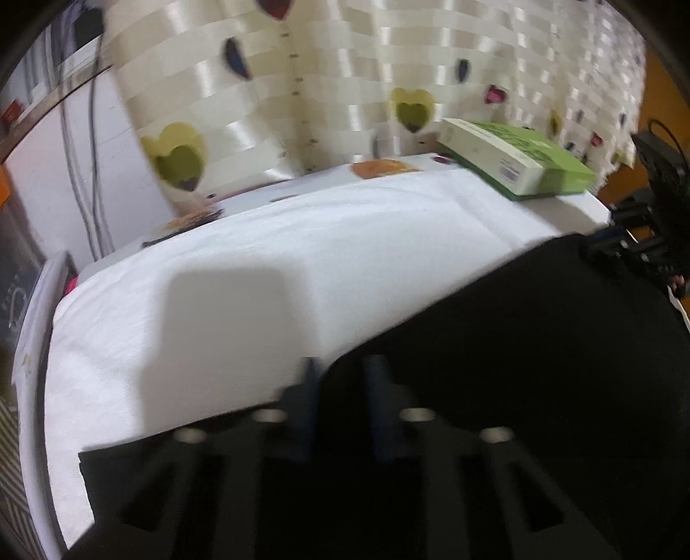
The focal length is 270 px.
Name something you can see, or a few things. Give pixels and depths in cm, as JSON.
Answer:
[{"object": "white towel", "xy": [259, 267], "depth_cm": 16.9}, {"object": "heart-patterned curtain", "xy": [345, 85], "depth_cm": 19.9}]

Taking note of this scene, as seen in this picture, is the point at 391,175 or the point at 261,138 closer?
the point at 261,138

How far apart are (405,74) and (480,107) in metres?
0.163

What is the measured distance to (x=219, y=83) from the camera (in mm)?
140

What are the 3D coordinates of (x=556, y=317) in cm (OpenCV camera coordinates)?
(14.2, 1.3, 13.2)

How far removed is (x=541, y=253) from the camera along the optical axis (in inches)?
6.55

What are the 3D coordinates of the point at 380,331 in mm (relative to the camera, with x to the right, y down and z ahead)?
(21, 18, 143)

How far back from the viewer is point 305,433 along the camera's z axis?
0.077 m

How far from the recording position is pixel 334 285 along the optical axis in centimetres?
16.1

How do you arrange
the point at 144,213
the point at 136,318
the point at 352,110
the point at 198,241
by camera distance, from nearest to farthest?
the point at 136,318 → the point at 198,241 → the point at 352,110 → the point at 144,213

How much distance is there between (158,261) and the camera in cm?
17.5

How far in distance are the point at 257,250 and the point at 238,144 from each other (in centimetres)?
10.9

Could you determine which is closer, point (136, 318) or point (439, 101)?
point (136, 318)

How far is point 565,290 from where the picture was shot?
0.145m

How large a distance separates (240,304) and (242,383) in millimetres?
49

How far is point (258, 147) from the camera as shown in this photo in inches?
8.32

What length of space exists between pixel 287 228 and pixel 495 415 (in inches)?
7.11

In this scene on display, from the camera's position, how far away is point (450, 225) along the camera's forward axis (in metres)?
0.197
